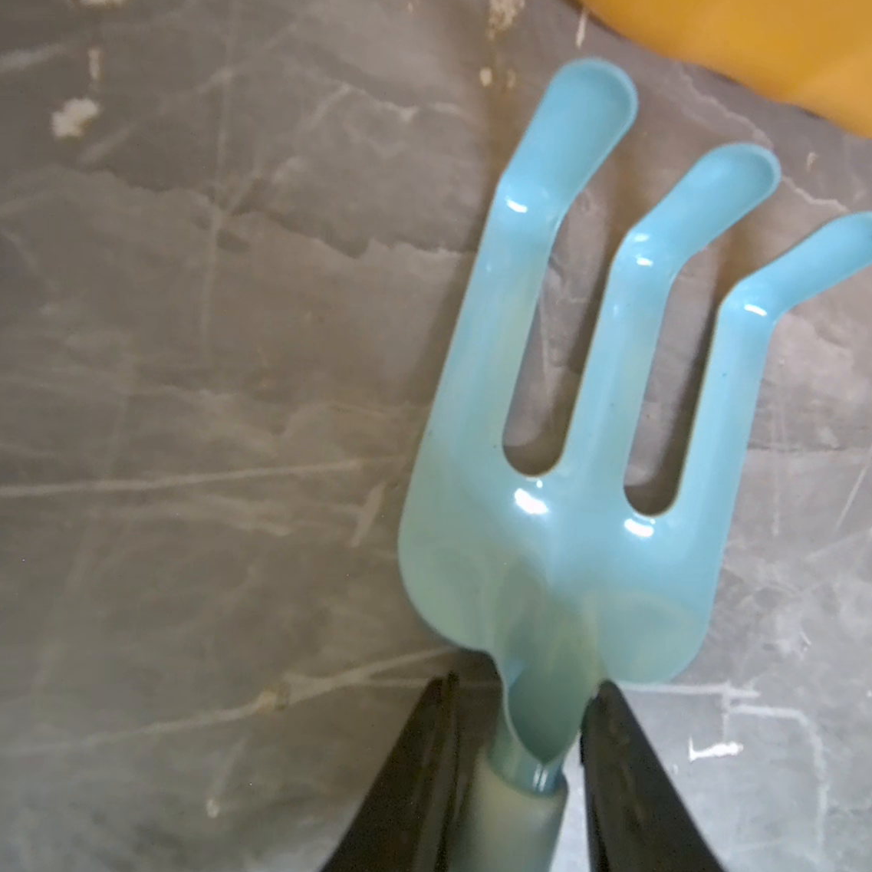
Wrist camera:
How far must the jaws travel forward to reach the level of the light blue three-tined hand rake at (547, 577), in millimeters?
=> 13 millimeters
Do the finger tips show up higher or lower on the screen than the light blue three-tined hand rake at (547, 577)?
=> Lower
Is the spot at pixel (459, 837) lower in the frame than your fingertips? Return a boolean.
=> True
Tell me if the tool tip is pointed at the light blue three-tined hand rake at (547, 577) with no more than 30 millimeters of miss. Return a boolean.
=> True
